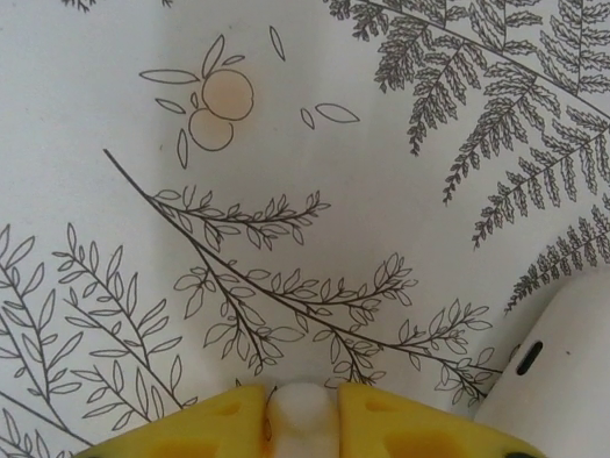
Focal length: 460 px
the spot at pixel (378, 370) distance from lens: 10.0 centimeters
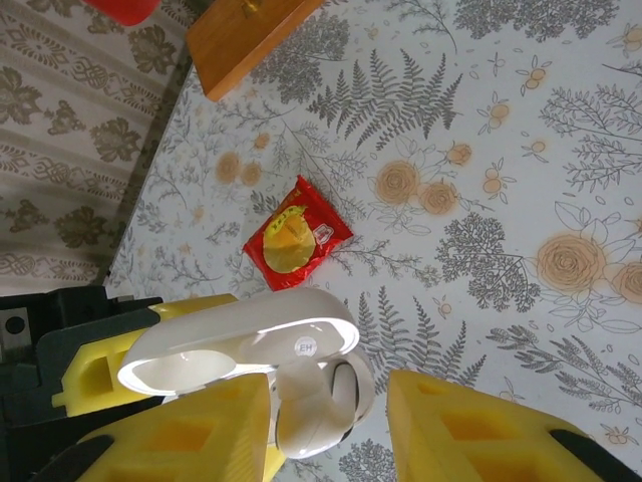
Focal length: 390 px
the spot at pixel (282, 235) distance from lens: 38.5 centimeters
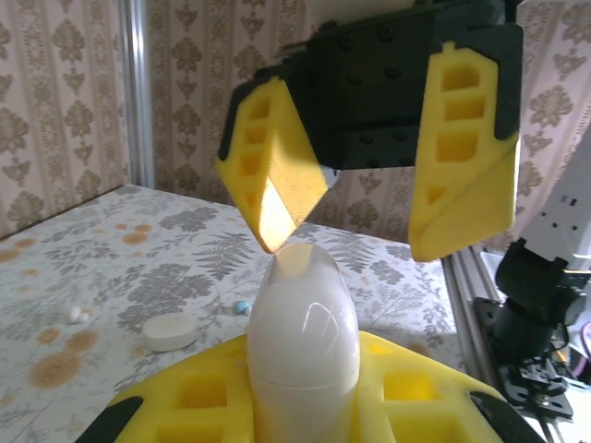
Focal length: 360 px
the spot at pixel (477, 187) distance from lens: 9.3 centimeters
